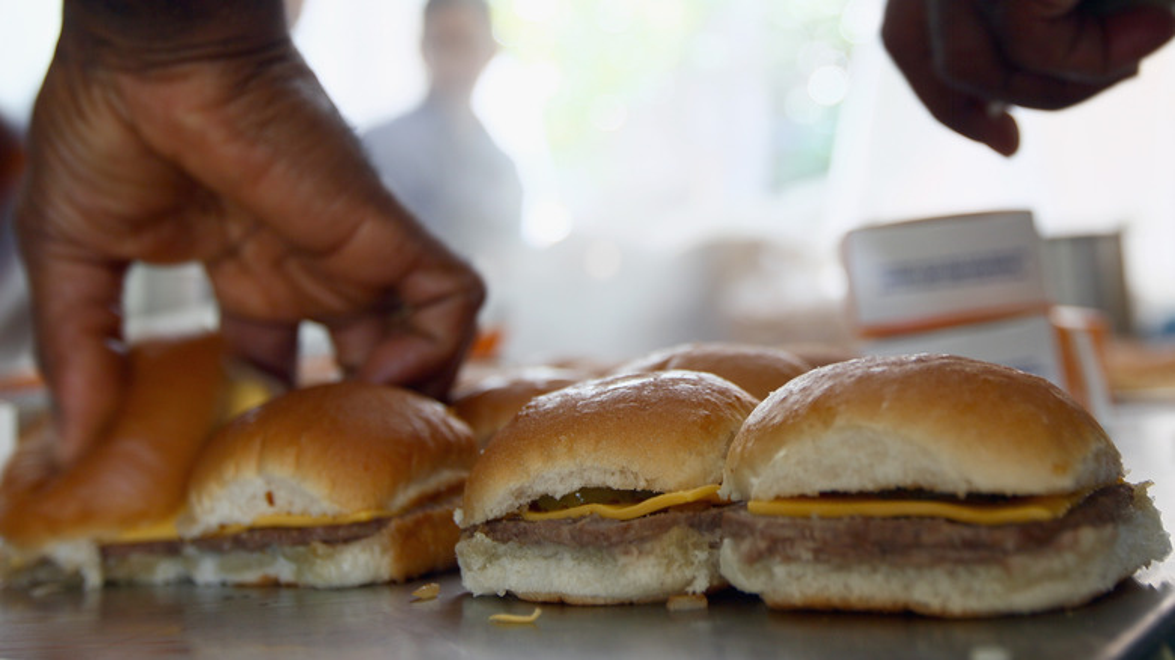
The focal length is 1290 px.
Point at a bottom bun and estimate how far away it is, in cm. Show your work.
Location: (961, 577)
Opposite edges: (735, 586), (1169, 547)
Apparent span = √((1169 - 735)² + (586 - 547)²) = 436 px
True span ≈ 7.2 cm
Distance from the camera = focal length × true span / apparent span = 1290 × 7.2 / 436 = 21.3 cm
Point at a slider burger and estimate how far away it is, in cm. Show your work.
Location: (930, 495)
Opposite edges: (725, 482), (1153, 507)
Apparent span = √((1153 - 725)² + (507 - 482)²) = 429 px
True span ≈ 7.2 cm
Distance from the camera = focal length × true span / apparent span = 1290 × 7.2 / 429 = 21.7 cm
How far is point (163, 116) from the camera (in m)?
0.285
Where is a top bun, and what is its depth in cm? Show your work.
Location: (918, 433)
Opposite edges: (734, 442), (1104, 433)
Apparent span = √((1104 - 734)² + (442 - 433)²) = 370 px
True span ≈ 6.3 cm
Distance from the camera = focal length × true span / apparent span = 1290 × 6.3 / 370 = 22.0 cm
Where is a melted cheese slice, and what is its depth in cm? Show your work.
Location: (922, 510)
Opposite edges: (747, 507), (1076, 504)
Apparent span = √((1076 - 747)² + (507 - 504)²) = 329 px
True span ≈ 5.4 cm
Distance from the camera = focal length × true span / apparent span = 1290 × 5.4 / 329 = 21.2 cm
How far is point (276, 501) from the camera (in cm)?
30.1
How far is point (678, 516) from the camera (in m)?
0.241
